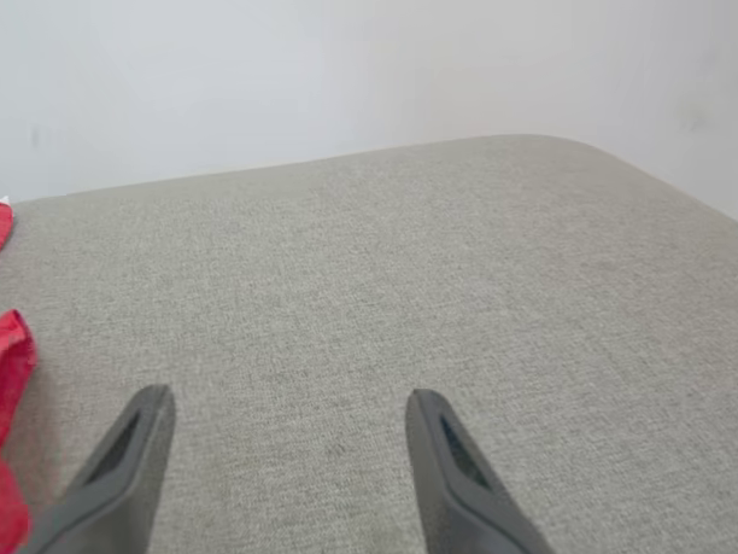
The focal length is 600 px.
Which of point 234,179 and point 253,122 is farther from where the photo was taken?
point 253,122

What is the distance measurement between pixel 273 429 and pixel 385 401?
0.136 feet

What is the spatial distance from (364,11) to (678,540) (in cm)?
51.3

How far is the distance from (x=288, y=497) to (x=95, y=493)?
113 mm

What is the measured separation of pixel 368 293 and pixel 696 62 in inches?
24.19

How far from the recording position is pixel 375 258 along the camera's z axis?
296 millimetres

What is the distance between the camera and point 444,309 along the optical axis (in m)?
0.261

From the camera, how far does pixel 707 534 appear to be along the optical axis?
0.179 meters

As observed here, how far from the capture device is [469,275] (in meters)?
0.285

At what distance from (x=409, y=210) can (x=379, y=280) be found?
0.081 meters

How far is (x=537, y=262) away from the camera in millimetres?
300

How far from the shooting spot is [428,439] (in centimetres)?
9.8

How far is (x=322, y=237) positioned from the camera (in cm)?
31.4

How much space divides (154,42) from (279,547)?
1.604 feet

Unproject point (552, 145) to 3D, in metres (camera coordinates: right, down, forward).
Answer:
(0.132, -0.095, 0.463)

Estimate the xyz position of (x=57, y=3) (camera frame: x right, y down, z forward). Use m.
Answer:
(-0.262, -0.231, 0.486)

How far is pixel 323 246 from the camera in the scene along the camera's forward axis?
1.006 feet

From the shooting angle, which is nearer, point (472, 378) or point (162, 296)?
point (472, 378)

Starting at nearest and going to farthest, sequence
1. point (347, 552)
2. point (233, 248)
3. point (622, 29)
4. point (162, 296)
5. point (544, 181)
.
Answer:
point (347, 552) → point (162, 296) → point (233, 248) → point (544, 181) → point (622, 29)

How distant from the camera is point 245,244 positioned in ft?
1.008

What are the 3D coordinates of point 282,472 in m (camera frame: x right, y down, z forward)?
(-0.028, 0.063, 0.186)

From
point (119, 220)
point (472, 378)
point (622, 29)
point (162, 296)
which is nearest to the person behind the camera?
point (472, 378)

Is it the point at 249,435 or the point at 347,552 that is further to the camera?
the point at 249,435
